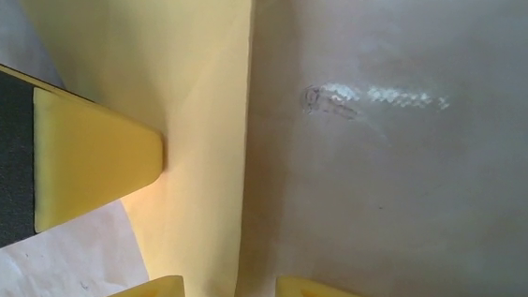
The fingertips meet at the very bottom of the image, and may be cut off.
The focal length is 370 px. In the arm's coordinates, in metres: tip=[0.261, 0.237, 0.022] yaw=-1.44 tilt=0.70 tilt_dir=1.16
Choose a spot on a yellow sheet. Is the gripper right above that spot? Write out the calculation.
Yellow sheet: pixel (138, 8)
Spot straight below the gripper: (260, 273)
Offset right in the picture ≈ -0.045 m
Offset up in the picture ≈ 0.080 m
Picture right, in the arm's axes = (cos(yaw), sin(yaw)) = (cos(-1.44), sin(-1.44)) = (0.130, -0.991)
Picture up, in the arm's axes = (-sin(yaw), cos(yaw)) = (0.991, 0.130)
Move = offset right · picture right + offset up · picture up = -0.045 · (0.130, -0.991) + 0.080 · (0.991, 0.130) = (0.073, 0.055) m
New position = tip + move = (0.261, 0.237) + (0.073, 0.055) = (0.334, 0.292) m
Length of the move = √(0.073² + 0.055²) = 0.091 m
Lined up (within 0.02 m)? 0.091 ≥ 0.02, so no
